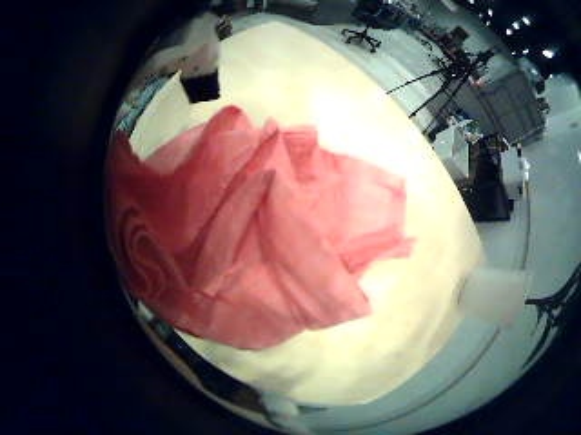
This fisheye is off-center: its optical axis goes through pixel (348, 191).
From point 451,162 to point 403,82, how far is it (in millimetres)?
1485

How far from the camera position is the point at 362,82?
24.5 cm

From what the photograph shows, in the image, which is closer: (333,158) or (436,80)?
(333,158)

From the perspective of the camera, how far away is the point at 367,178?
0.632ft

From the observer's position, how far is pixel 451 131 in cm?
99.0

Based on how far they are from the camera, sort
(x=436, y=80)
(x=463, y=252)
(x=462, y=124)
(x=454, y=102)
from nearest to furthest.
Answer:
(x=463, y=252), (x=462, y=124), (x=454, y=102), (x=436, y=80)

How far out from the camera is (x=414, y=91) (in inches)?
62.21

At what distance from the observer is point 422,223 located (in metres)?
0.237

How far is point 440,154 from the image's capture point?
100.4cm

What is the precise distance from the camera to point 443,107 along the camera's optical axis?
100.1cm

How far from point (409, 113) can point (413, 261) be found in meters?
1.723

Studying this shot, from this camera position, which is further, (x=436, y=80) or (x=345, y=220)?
(x=436, y=80)

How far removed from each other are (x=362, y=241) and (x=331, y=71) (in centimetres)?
32.7

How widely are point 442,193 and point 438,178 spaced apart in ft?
0.111

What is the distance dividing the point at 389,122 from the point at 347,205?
0.191 meters

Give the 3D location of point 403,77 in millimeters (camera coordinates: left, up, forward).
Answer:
(-841, 1738, 1576)

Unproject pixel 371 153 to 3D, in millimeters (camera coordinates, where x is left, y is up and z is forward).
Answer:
(-38, 64, 221)

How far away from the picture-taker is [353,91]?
232 mm

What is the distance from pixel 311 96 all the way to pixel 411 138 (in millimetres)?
212

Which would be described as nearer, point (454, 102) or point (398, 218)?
point (398, 218)

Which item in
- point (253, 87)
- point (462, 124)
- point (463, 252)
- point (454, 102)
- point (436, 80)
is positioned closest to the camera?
point (253, 87)

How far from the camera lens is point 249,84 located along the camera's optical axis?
16.5 cm

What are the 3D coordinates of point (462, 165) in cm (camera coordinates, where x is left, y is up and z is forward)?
(-103.5, 23.4, 100.0)
